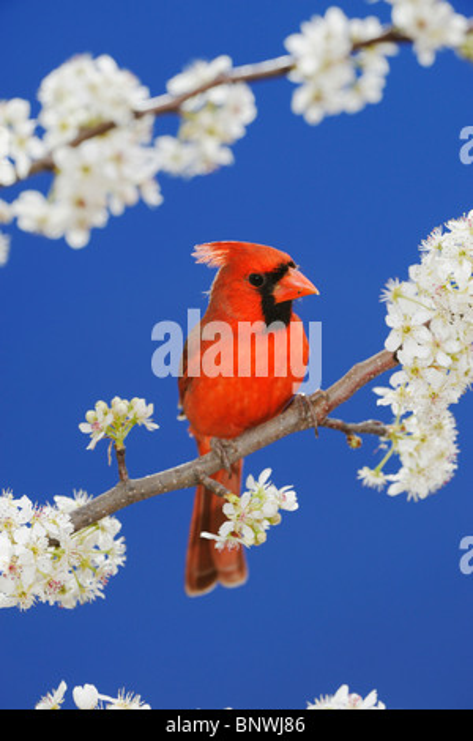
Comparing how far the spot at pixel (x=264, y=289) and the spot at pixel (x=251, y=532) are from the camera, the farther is the spot at pixel (x=264, y=289).
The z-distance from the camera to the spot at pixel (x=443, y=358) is 60.3 cm.
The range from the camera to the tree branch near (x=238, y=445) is 69.3 cm.
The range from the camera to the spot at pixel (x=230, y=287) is 74.7 cm.
